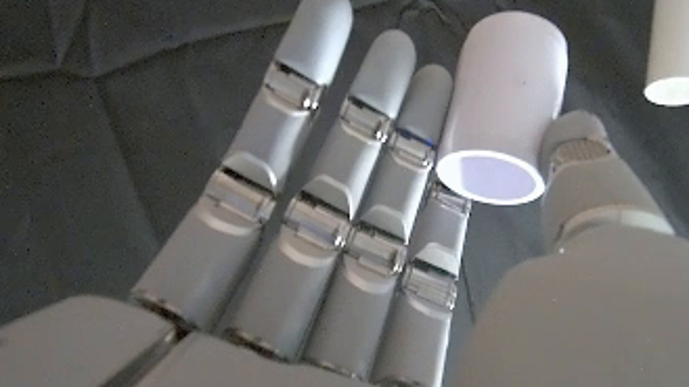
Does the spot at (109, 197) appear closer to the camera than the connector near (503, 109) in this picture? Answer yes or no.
no
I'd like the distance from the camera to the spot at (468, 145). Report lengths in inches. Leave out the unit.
4.9
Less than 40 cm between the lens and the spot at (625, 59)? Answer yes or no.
no
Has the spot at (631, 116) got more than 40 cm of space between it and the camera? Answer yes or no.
yes
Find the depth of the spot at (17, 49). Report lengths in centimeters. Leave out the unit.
52.7
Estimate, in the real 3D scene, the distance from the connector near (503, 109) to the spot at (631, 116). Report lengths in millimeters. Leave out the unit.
730
